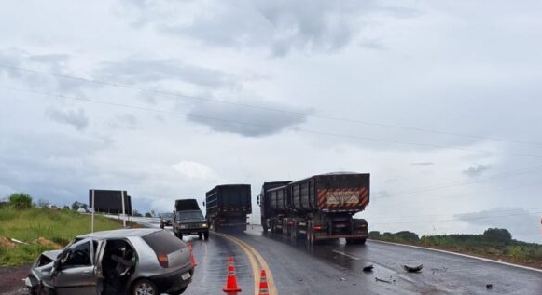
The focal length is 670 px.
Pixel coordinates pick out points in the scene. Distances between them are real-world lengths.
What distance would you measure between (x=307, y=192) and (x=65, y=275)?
72.5 ft

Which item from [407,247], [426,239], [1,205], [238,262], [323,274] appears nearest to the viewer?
[323,274]

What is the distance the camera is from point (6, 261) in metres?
24.9

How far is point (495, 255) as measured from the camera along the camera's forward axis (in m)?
23.8

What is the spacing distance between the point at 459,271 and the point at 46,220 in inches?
1297

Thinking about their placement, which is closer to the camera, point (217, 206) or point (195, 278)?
point (195, 278)

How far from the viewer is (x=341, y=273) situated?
18.0 meters

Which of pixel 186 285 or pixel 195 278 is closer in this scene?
pixel 186 285

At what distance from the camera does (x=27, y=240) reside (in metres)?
31.1

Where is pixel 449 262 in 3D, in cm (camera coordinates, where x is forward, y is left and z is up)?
(2076, -547, -356)

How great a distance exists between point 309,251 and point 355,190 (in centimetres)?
647

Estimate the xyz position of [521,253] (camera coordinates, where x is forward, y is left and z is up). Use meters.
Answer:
(23.27, -8.59, -3.65)

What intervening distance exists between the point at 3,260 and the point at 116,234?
1396 centimetres

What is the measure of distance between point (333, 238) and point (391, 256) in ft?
31.7

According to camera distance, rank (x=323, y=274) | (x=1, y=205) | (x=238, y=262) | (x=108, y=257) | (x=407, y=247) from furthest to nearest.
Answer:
(x=1, y=205)
(x=407, y=247)
(x=238, y=262)
(x=323, y=274)
(x=108, y=257)

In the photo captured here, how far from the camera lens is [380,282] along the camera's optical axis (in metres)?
15.6

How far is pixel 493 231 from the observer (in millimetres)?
64949

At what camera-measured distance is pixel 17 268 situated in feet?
74.6

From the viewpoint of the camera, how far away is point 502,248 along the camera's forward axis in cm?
2951

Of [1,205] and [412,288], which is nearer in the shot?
[412,288]

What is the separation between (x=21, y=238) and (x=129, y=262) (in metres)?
20.8

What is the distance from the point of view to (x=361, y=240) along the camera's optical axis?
1272 inches

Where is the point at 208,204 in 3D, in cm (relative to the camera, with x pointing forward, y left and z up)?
(6197, 584, -532)
